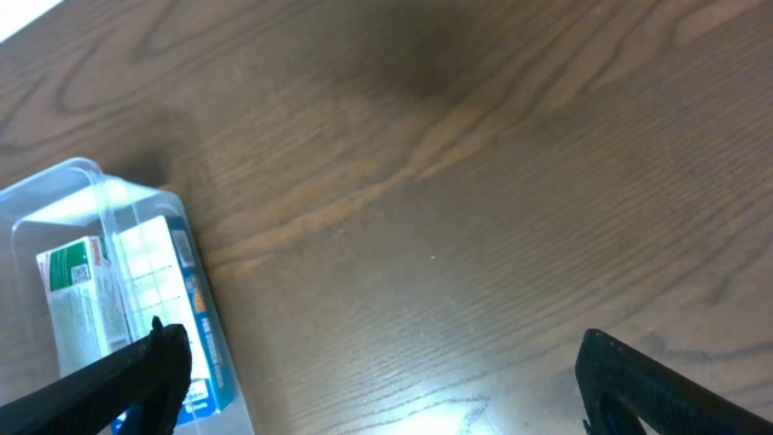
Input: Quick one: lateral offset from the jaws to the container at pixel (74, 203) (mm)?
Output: Left: 259 millimeters.
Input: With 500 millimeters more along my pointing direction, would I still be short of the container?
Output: No.
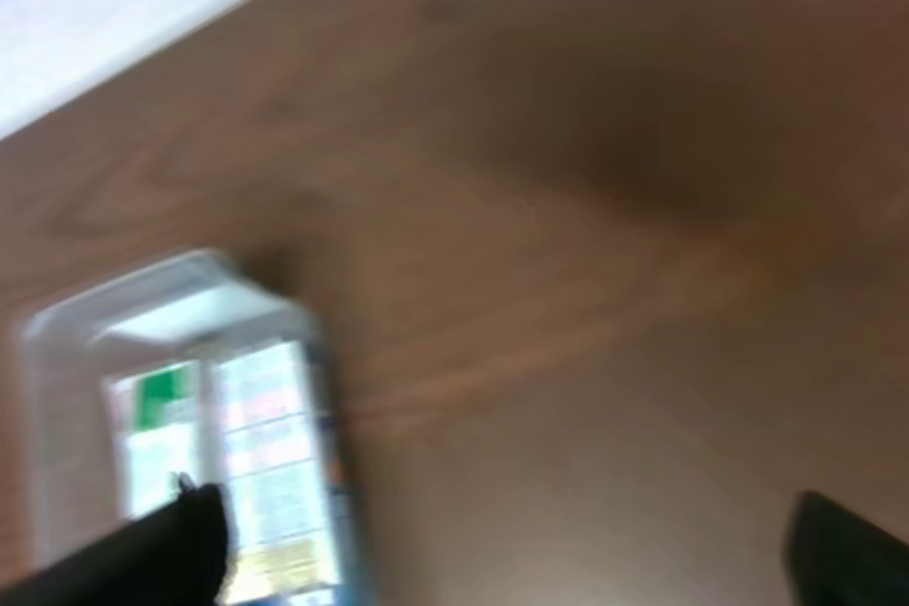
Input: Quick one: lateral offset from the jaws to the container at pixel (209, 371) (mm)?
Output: Left: 177 millimeters.
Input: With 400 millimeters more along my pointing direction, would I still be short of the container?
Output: No.
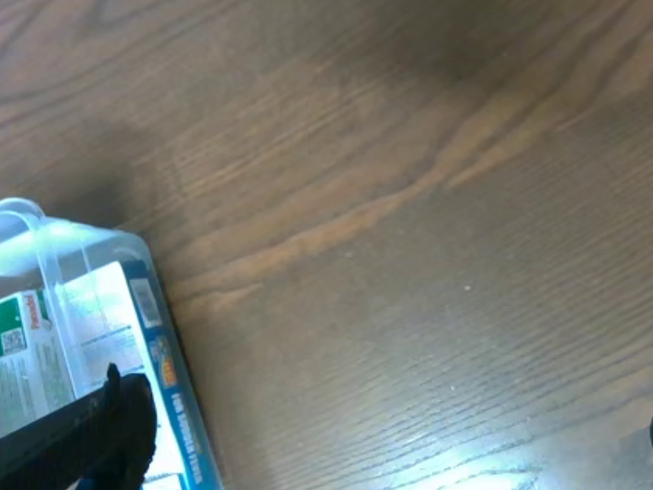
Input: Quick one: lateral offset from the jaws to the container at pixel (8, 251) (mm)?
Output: Left: 282 millimeters.
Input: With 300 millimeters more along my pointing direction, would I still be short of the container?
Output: No.
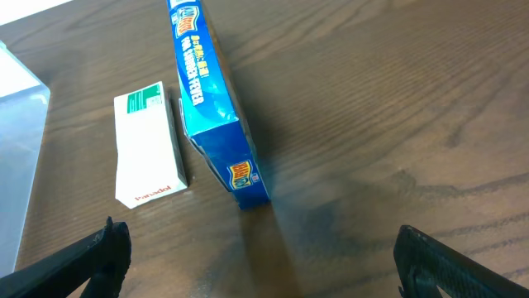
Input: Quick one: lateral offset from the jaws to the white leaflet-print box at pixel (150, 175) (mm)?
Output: Left: 89 millimeters.
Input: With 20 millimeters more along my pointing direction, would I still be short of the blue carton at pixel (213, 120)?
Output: Yes.
